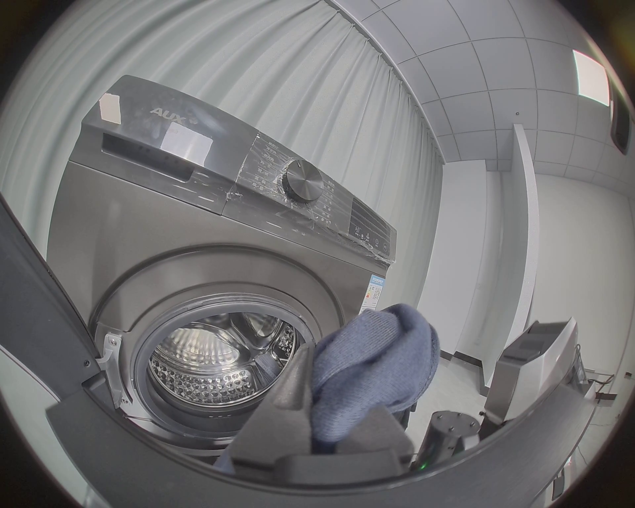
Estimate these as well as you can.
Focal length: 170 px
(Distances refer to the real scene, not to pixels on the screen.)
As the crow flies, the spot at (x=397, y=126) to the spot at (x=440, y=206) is 1562mm.
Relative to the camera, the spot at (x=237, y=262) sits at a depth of 206mm.
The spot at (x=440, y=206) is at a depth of 2268mm.
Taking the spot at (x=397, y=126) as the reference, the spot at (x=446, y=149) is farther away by 769mm.
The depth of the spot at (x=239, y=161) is 173mm.
